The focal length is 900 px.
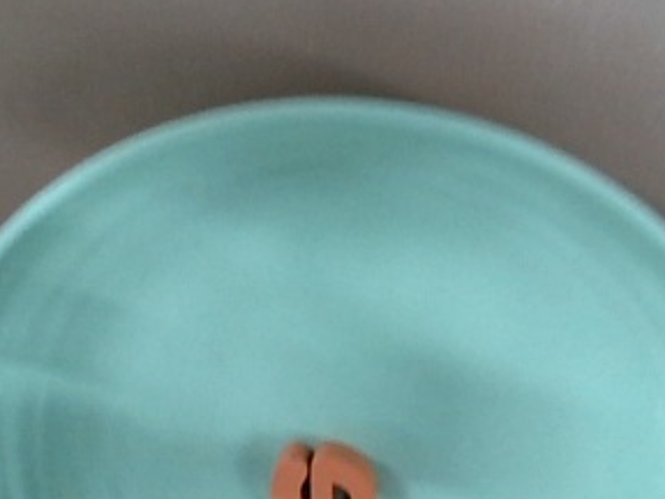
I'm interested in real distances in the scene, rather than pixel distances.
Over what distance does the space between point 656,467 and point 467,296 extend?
0.061 metres

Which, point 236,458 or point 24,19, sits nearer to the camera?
point 24,19

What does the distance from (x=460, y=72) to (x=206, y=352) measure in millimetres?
87

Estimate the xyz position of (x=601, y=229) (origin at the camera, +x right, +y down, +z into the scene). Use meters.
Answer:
(0.055, -0.004, 0.183)

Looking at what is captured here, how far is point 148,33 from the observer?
0.192m

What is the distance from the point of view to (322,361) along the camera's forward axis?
21.1 cm

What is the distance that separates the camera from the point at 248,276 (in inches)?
8.07

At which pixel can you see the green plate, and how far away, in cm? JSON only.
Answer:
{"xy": [183, 292], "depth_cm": 20.7}

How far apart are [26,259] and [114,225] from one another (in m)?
0.020

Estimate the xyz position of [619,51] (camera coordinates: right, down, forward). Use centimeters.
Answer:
(5.9, -4.1, 18.4)

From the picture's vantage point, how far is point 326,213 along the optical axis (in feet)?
0.644

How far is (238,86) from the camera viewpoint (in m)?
0.195

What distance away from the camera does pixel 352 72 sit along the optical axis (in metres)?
0.191

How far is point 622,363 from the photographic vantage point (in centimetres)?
19.9

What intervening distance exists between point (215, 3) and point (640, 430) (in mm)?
135

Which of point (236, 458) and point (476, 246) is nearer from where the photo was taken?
point (476, 246)

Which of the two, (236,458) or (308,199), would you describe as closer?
(308,199)

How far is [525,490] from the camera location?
0.216 meters
